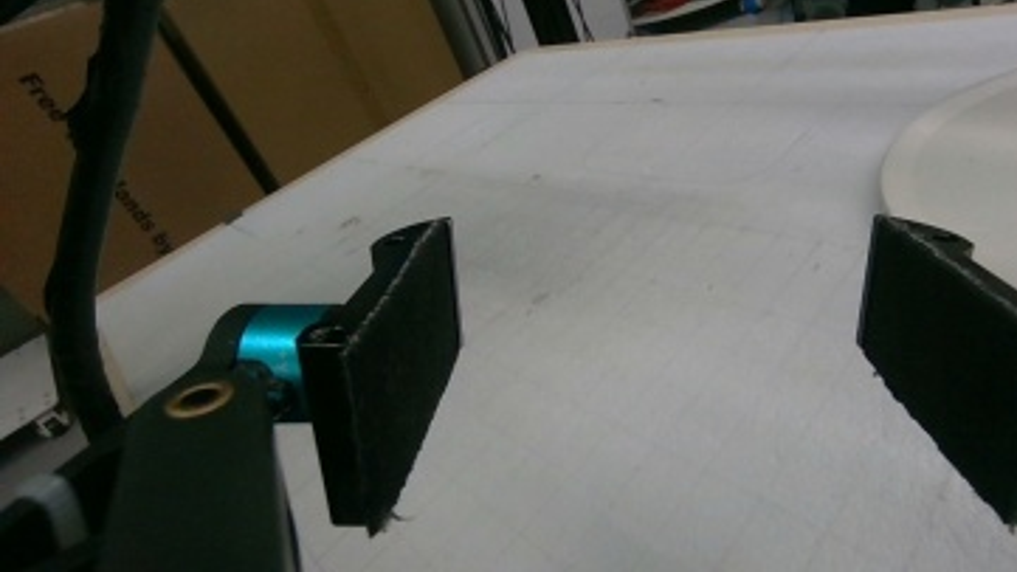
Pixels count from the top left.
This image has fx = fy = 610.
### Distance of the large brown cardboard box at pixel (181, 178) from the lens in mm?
1713 millimetres

